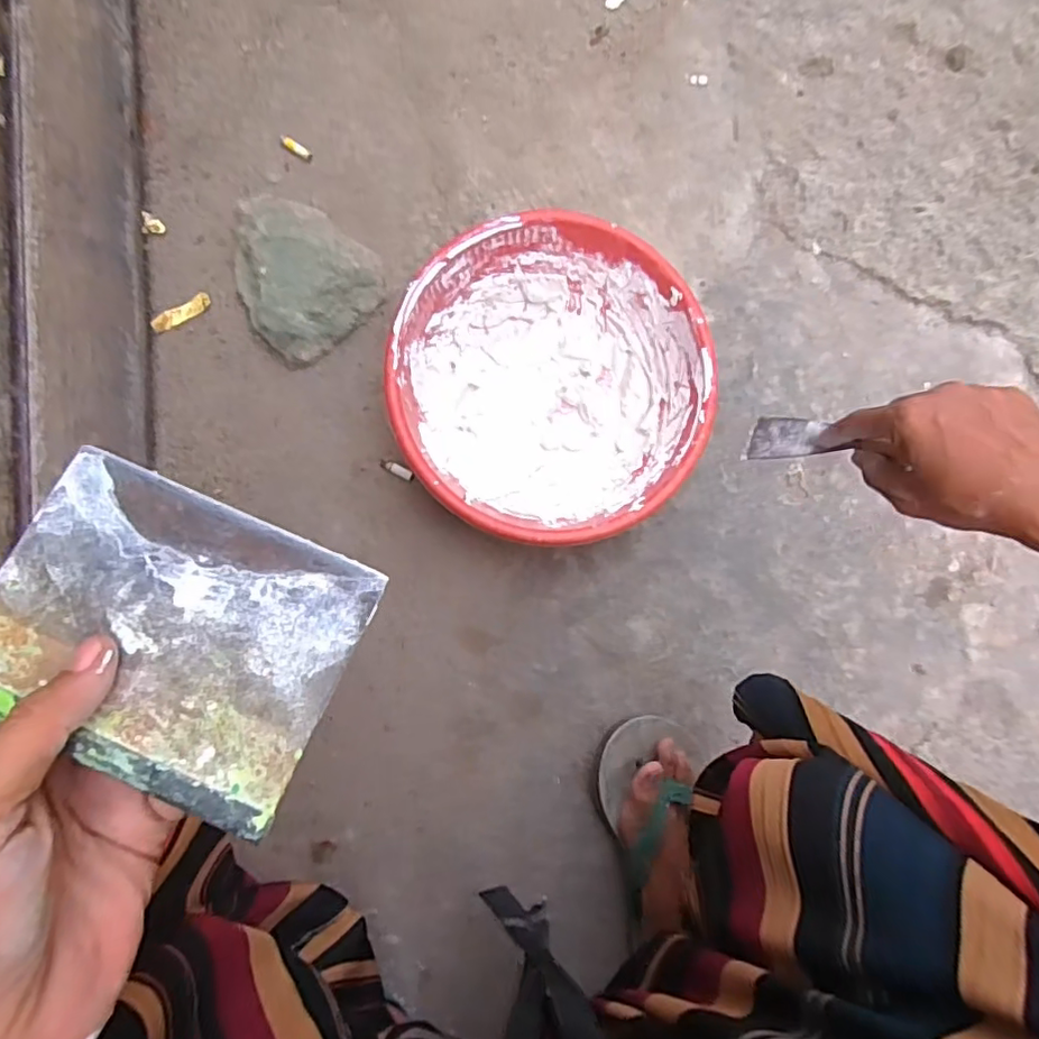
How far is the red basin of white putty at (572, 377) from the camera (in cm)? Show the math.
Edges: (551, 210), (551, 546)
Real size ≈ 28.6 cm
Size in the image = 546 - 210 = 336 px
Focal length ≈ 640 px
Distance from the camera = focal length × real size / size in the image = 640 × 28.6 / 336 = 54.5 cm
